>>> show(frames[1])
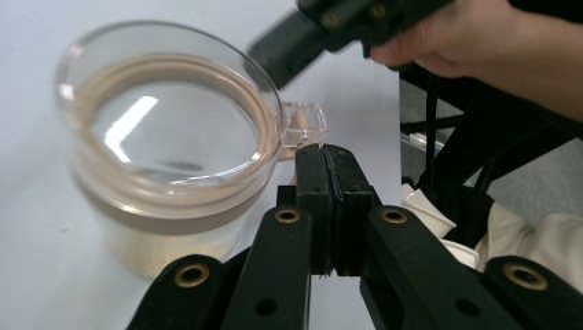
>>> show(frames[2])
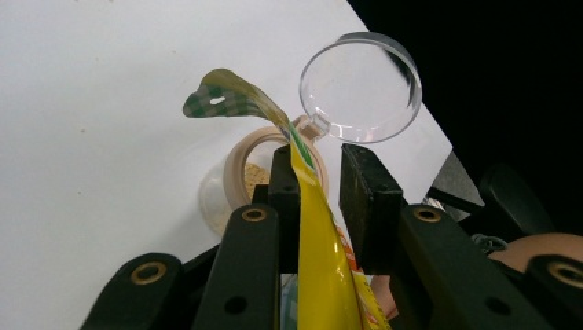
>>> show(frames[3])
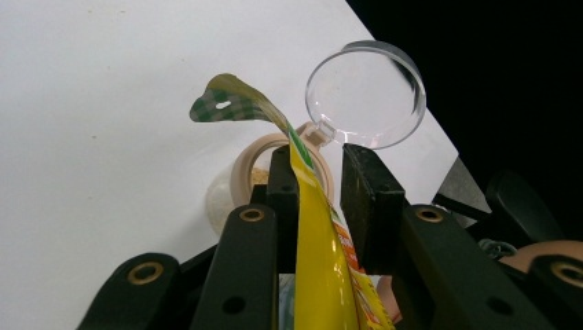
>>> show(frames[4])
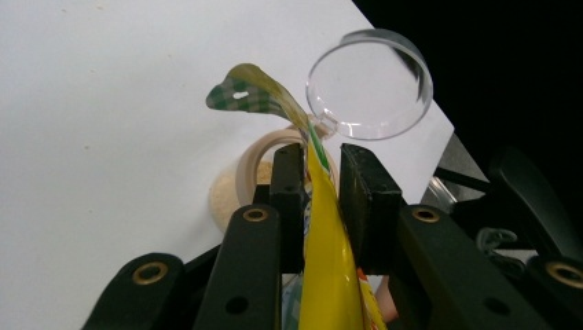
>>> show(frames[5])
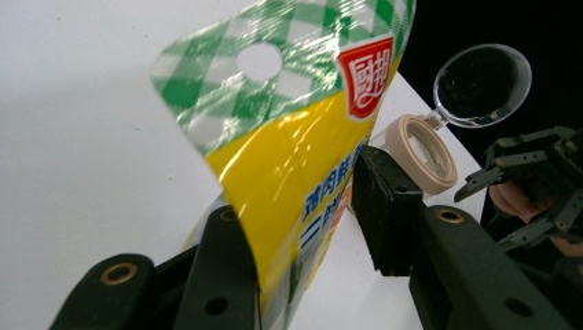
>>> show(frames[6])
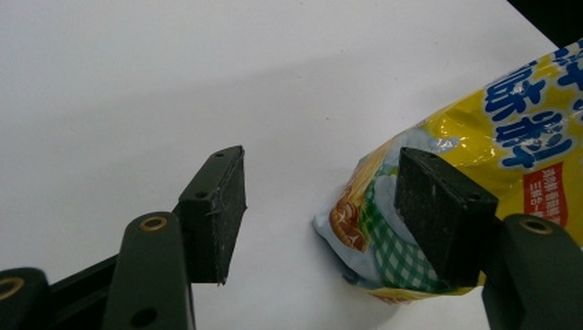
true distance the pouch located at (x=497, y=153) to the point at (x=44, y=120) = 9.1 inches
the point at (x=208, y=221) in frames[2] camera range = 10.7 inches
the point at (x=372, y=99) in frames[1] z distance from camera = 12.7 inches
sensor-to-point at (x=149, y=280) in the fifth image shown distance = 2.3 inches
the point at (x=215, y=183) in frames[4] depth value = 11.0 inches
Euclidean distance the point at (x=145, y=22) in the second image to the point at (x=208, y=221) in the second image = 8.0 inches
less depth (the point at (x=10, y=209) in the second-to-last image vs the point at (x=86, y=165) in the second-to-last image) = the point at (x=10, y=209) in the second-to-last image
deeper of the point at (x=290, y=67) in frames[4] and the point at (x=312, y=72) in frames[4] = the point at (x=290, y=67) in frames[4]
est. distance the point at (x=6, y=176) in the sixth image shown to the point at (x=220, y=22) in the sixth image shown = 7.4 inches
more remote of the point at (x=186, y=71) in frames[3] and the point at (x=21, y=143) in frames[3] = the point at (x=186, y=71) in frames[3]
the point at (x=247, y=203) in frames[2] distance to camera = 7.7 inches
